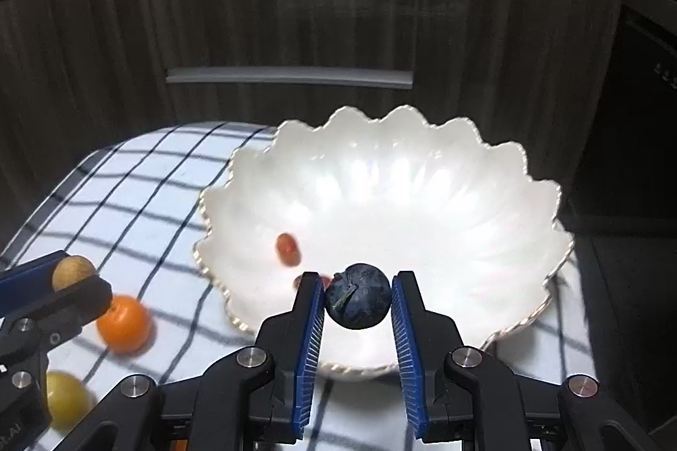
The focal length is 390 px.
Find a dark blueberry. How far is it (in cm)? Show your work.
Pixel: (356, 297)
Opposite edges: (343, 327), (374, 266)
Apparent size = sqrt((374 - 343)^2 + (327 - 266)^2) = 68 px
True size: about 2.2 cm
Depth = focal length * true size / apparent size = 390 * 2.2 / 68 = 12.6 cm
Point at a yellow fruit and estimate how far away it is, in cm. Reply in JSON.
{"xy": [74, 268], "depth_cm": 12.9}
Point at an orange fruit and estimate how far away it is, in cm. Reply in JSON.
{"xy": [124, 326], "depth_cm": 23.7}
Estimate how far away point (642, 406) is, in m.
0.400
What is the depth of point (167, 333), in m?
0.266
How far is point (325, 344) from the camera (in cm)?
25.1
